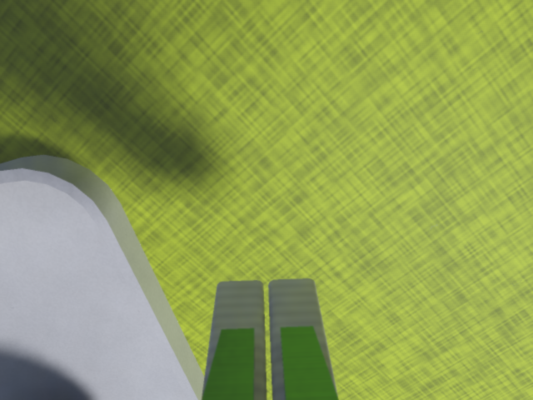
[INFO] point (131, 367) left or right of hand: left
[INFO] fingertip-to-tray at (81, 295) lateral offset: left 0.062 m
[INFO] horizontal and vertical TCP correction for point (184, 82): left 0.021 m, up 0.041 m
